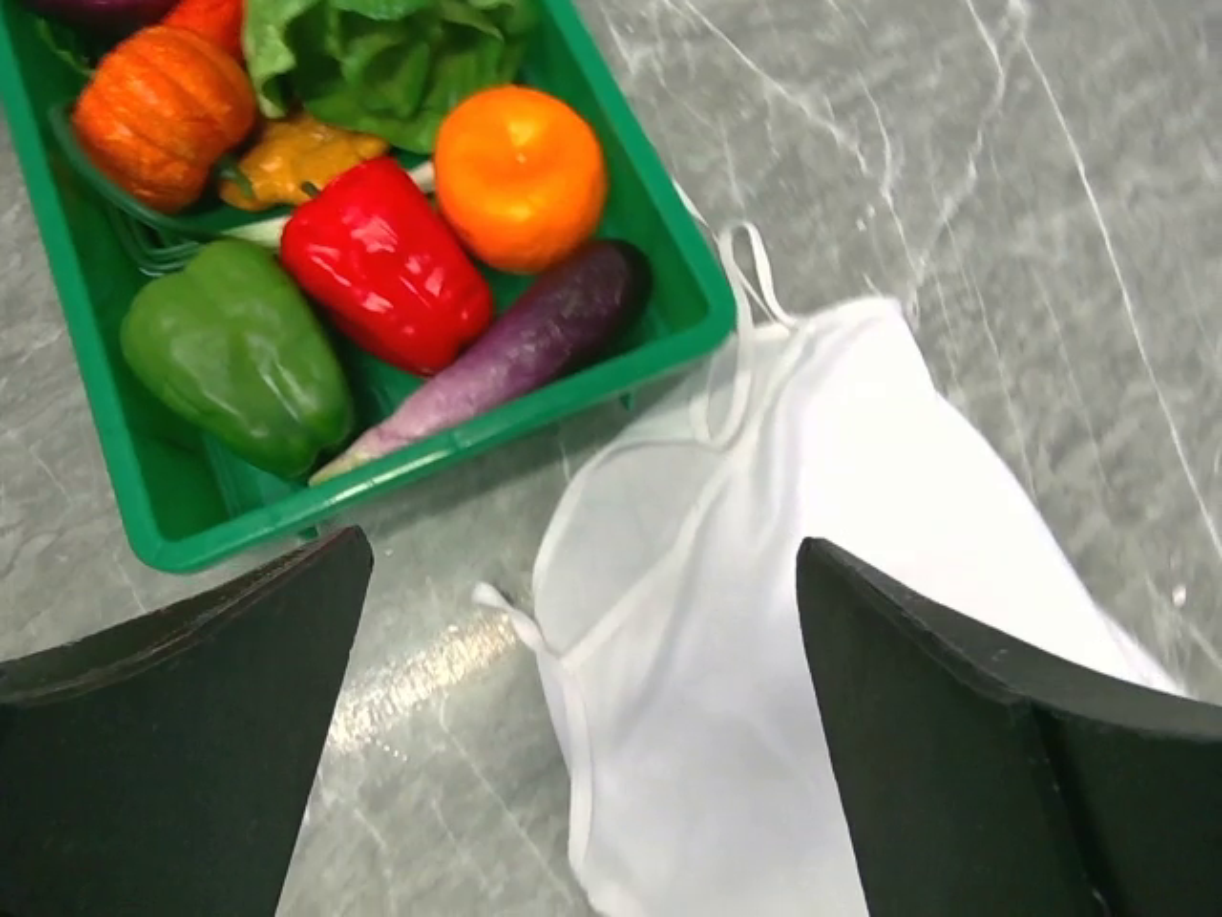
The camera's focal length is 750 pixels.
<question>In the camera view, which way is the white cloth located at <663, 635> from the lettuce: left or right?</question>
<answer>Right</answer>
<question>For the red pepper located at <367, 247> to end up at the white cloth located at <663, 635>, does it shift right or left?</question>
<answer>Right</answer>
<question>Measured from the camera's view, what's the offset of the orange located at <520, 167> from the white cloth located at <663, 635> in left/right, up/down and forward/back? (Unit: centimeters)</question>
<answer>Left: 6.1 centimetres, up: 20.0 centimetres and back: 0.9 centimetres</answer>
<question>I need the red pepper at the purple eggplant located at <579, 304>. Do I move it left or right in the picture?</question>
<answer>Right</answer>
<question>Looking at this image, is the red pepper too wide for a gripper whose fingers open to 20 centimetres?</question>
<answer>No</answer>
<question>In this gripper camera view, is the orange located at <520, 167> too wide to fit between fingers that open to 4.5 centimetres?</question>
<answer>Yes</answer>
